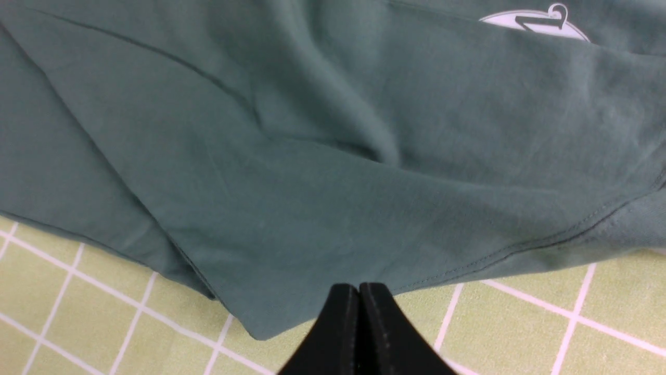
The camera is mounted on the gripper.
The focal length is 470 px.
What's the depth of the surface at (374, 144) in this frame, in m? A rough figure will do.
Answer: roughly 0.24 m
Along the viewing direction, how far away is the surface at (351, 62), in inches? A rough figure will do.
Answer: roughly 10 in
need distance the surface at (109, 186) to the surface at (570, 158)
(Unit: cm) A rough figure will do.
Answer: roughly 24 cm
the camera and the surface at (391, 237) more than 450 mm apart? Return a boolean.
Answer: false
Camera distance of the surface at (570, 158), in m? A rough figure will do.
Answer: roughly 0.22 m
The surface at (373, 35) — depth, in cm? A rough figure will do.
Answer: roughly 25 cm
